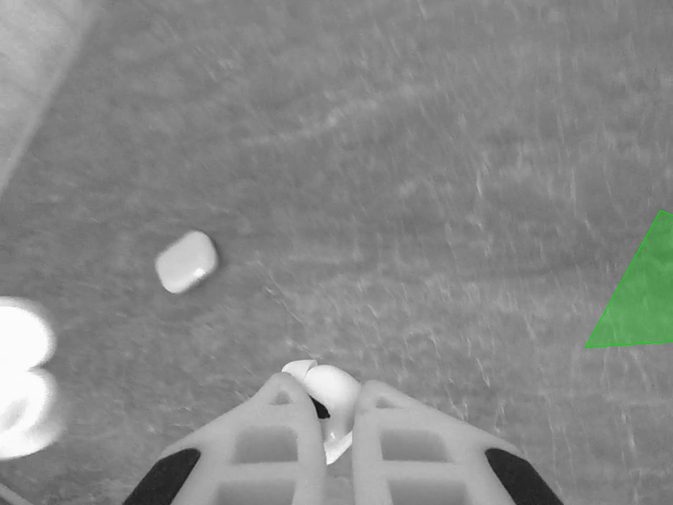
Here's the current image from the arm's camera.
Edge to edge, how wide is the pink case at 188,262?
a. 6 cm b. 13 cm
a
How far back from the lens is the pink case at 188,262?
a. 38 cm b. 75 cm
a
